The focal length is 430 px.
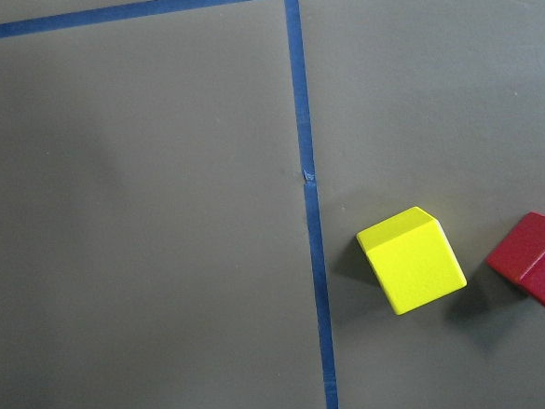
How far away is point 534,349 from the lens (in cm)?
33.3

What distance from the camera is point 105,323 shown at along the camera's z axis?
1.136 ft

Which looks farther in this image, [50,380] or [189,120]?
[50,380]

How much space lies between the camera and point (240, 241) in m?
0.33

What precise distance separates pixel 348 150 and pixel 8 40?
0.861ft

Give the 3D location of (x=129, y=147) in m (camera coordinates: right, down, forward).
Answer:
(-0.107, -0.043, 0.323)

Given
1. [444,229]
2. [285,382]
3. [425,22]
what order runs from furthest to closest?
1. [285,382]
2. [444,229]
3. [425,22]

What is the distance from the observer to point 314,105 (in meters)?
0.31

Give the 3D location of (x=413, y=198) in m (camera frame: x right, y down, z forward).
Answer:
(0.103, -0.004, 0.319)

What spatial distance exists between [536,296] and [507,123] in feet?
0.39

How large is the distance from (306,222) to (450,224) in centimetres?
10.5

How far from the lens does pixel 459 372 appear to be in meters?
0.34

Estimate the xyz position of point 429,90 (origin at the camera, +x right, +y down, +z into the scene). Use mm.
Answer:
(110, -80, 306)

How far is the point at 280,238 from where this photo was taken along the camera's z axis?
328 mm

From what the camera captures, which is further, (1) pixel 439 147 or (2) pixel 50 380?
(2) pixel 50 380

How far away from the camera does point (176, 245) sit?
1.093 ft

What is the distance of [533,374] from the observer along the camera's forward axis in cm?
33.6

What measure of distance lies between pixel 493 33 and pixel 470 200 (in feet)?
0.38

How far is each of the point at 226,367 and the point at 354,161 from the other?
19.1 cm

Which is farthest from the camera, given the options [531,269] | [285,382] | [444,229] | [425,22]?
[285,382]

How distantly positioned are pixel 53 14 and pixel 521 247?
0.37 metres

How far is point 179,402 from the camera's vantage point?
13.95 inches

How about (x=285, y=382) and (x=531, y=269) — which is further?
(x=285, y=382)
